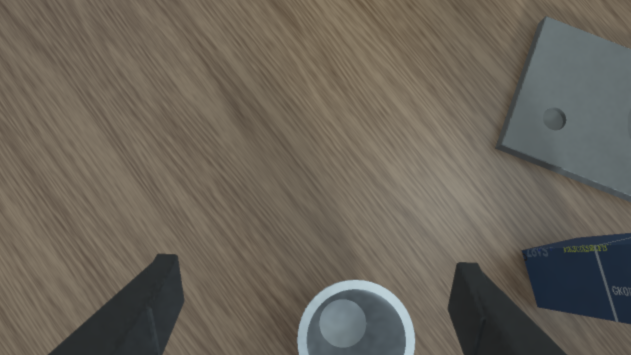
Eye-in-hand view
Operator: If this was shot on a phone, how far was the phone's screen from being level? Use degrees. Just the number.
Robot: 11
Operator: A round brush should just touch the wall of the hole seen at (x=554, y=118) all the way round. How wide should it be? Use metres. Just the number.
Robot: 0.014
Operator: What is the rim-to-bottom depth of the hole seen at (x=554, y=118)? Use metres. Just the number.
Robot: 0.004
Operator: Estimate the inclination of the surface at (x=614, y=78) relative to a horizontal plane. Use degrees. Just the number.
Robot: 0
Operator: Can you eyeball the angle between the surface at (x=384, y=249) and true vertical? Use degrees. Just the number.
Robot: 90
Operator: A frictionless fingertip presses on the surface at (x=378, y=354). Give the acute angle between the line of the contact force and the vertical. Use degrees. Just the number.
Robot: 80
